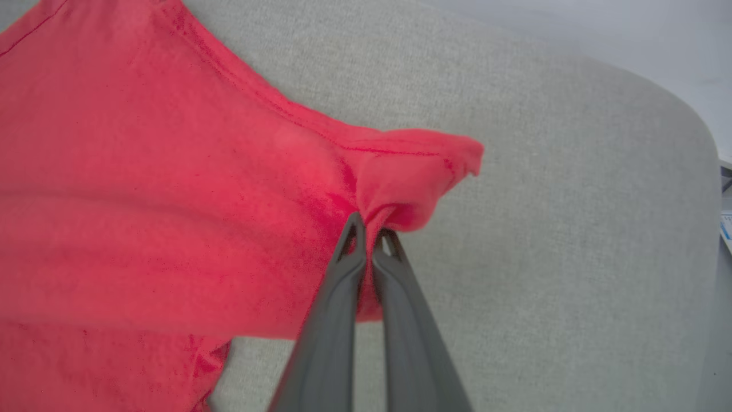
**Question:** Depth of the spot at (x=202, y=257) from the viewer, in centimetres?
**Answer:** About 17.5 cm.

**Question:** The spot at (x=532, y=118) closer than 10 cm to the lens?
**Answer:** No.

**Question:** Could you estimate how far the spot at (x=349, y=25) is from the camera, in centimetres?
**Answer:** About 22.2 cm.

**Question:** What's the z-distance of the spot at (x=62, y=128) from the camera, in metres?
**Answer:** About 0.181 m.

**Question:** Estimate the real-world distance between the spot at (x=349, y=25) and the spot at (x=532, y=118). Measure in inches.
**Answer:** About 6.7 in.

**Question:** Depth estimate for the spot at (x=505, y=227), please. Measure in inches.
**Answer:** About 8.5 in.

